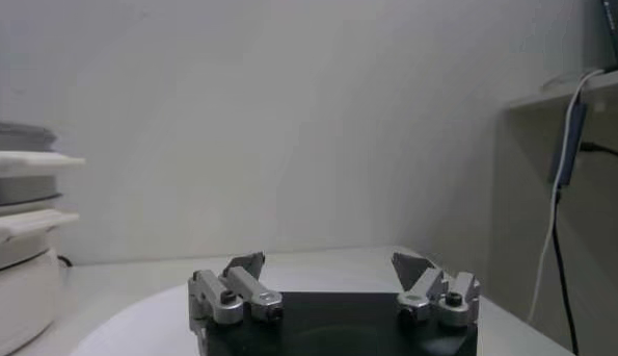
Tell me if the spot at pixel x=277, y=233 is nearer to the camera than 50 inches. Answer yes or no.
yes
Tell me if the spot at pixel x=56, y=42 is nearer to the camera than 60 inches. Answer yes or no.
yes
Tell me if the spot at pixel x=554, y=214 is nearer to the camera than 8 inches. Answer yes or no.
no
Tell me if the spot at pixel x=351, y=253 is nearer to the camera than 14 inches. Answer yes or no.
no
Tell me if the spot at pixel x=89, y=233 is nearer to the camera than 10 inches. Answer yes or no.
no
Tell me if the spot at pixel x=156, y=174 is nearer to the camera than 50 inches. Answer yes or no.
yes
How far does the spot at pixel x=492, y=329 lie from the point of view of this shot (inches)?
It's 13.0 inches away.
